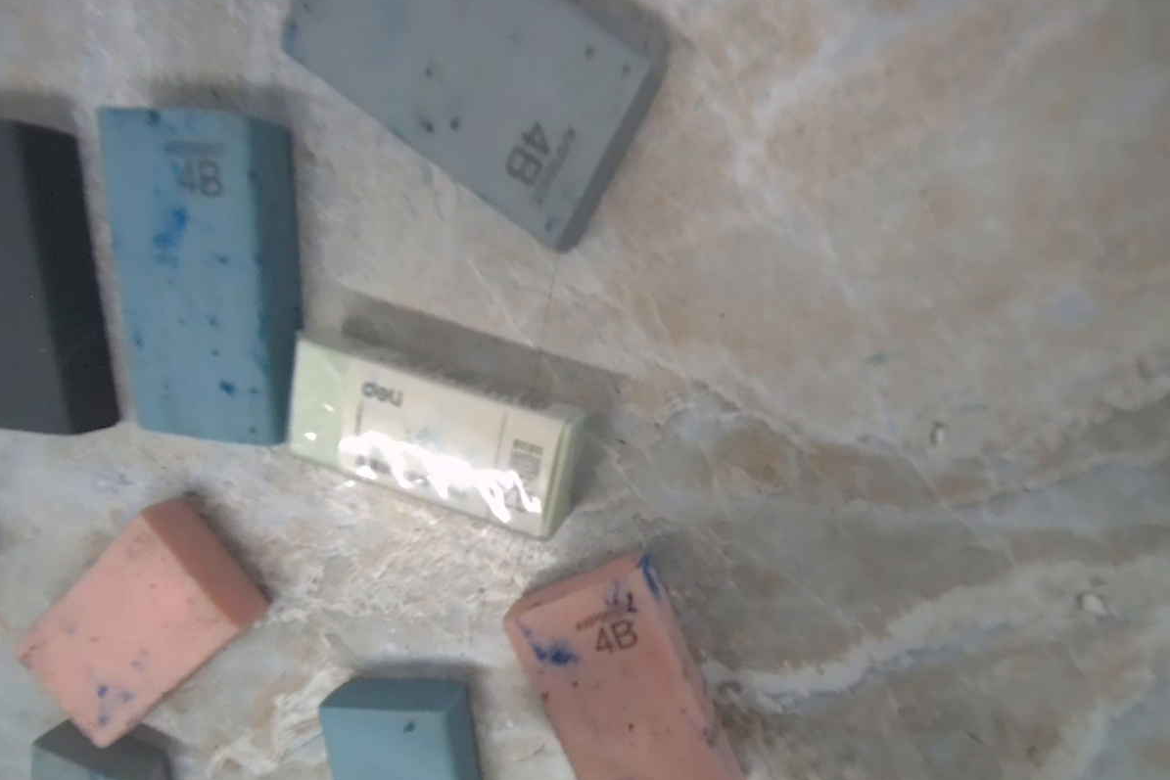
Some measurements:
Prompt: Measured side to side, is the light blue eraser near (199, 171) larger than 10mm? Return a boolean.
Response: true

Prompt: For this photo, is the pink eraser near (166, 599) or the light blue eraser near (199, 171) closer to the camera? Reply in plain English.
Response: Between the pink eraser near (166, 599) and the light blue eraser near (199, 171), the one that comes first in depth is the light blue eraser.

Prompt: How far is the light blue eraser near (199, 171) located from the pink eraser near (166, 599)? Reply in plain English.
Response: The distance of the light blue eraser near (199, 171) from the pink eraser near (166, 599) is about 67mm.

